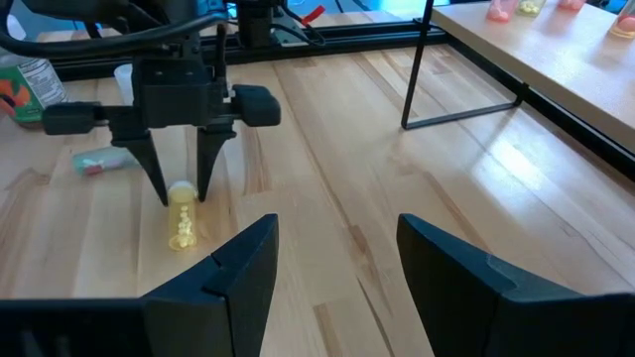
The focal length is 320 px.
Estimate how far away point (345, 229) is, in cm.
30.6
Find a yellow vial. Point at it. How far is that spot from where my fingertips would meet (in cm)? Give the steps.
Where the fingertips would meet: pixel (346, 229), depth ≈ 10.9 cm
Yellow vial: pixel (182, 192), depth ≈ 30.4 cm
Forward = object depth − fingertip depth = 30.4 − 10.9 = 19.5 cm
Right of the fingertips ≈ -13.7 cm
Down from the fingertips ≈ -0.1 cm
Distance = √(forward² + right² + down²) = √(19.5² + (-13.7)² + (-0.1)²) = 23.8 cm
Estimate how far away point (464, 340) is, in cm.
7.0
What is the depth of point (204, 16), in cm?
22.7
